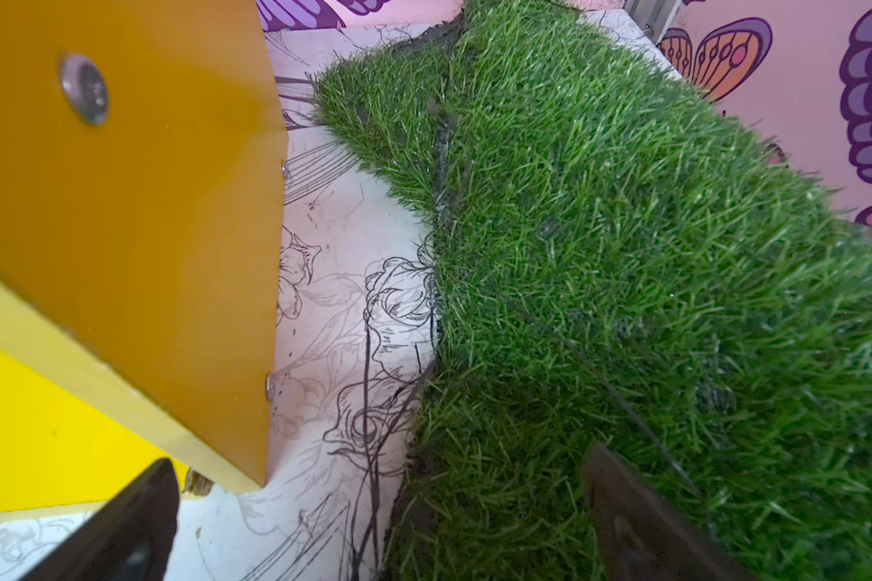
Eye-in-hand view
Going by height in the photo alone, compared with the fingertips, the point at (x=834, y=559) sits lower.
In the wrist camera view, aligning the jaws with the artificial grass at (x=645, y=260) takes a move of 8.8 centimetres right and 2.1 centimetres up.
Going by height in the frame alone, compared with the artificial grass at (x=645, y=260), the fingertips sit lower.
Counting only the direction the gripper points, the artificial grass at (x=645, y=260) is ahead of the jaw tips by 6.2 centimetres.
